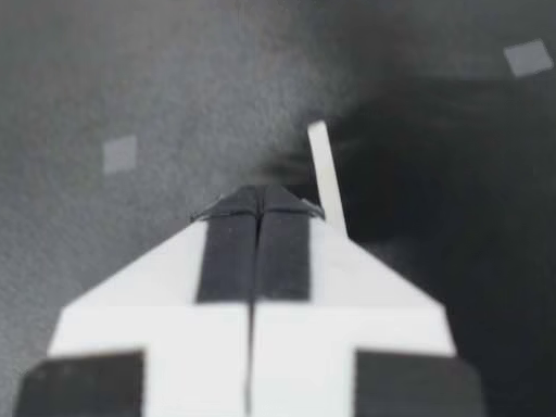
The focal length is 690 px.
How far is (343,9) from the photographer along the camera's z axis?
0.399m

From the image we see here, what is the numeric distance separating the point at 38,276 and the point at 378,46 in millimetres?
218

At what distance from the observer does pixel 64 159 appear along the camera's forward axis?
15.25 inches

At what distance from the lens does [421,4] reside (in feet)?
1.274

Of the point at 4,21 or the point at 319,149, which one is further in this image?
the point at 4,21

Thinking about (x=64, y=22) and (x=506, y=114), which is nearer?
(x=506, y=114)

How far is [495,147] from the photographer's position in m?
0.332

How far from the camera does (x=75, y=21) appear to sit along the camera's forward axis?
44.4cm

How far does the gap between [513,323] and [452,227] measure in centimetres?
5.1

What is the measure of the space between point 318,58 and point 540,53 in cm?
11.4

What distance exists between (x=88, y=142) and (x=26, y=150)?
0.039 meters

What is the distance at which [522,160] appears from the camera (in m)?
0.326

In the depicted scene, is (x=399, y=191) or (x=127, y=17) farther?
(x=127, y=17)

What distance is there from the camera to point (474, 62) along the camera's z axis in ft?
1.182

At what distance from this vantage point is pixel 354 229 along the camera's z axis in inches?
12.80

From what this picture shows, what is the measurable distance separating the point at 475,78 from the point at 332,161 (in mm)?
84

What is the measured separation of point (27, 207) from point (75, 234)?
3.7 cm

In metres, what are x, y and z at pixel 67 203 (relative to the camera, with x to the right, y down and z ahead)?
(-0.113, -0.003, 0.370)

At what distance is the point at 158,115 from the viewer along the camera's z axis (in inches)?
15.27

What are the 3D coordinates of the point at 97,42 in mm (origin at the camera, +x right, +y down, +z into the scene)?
(-113, -104, 430)

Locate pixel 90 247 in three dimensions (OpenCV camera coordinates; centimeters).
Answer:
(-9.6, 2.0, 35.2)
